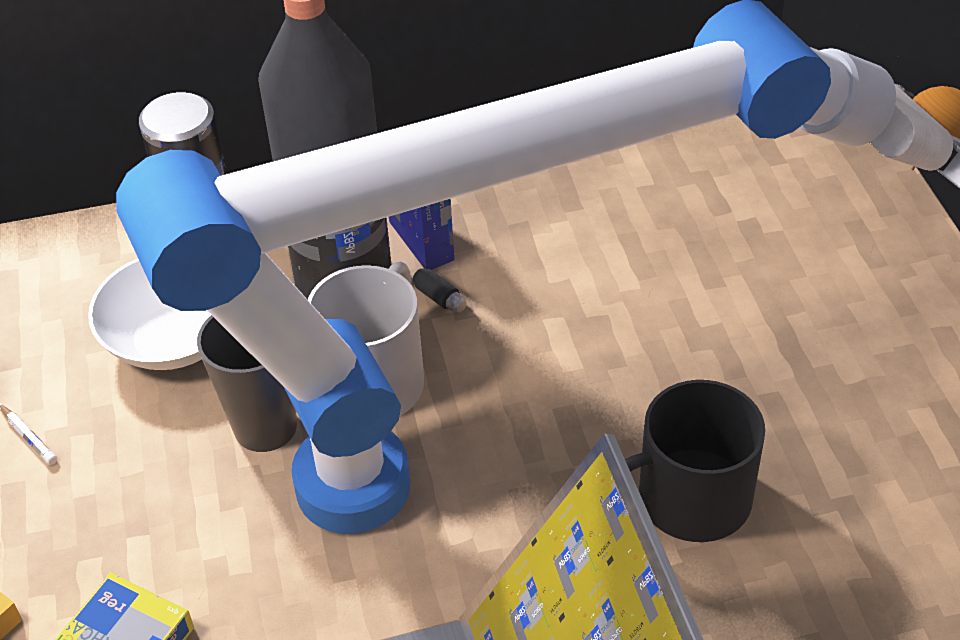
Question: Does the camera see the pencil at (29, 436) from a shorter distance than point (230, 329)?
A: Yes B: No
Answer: B

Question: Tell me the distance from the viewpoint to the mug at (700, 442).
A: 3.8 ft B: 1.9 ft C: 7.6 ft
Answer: A

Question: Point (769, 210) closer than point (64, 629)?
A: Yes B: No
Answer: B

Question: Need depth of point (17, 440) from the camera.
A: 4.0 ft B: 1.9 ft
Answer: A

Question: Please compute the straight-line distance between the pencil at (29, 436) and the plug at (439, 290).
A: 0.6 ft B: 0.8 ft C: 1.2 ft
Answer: C

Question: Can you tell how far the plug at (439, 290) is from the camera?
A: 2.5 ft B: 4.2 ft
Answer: B

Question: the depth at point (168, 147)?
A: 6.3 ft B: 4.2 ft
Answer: B

